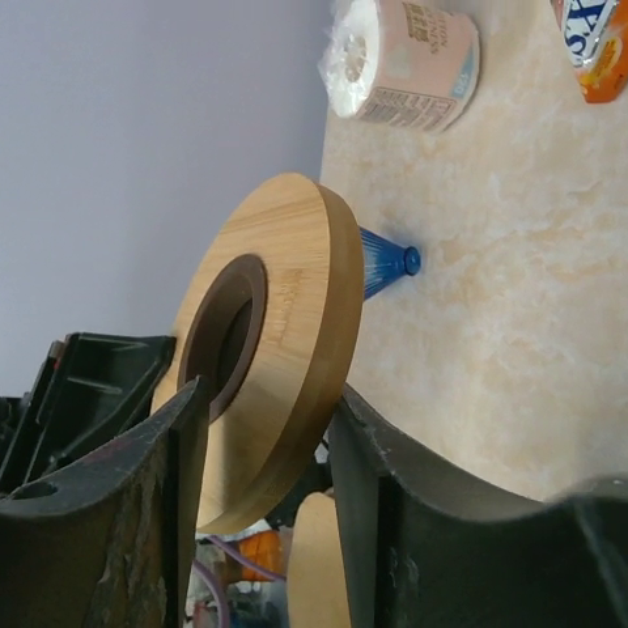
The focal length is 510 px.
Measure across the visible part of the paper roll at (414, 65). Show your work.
True span ≈ 14.6 cm
Edge pixels: (326, 51), (477, 76)
Span in pixels = √((477 − 326)² + (76 − 51)²) = 153 px
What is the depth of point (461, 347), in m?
0.499
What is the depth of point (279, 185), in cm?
17.2
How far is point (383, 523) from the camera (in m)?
0.072
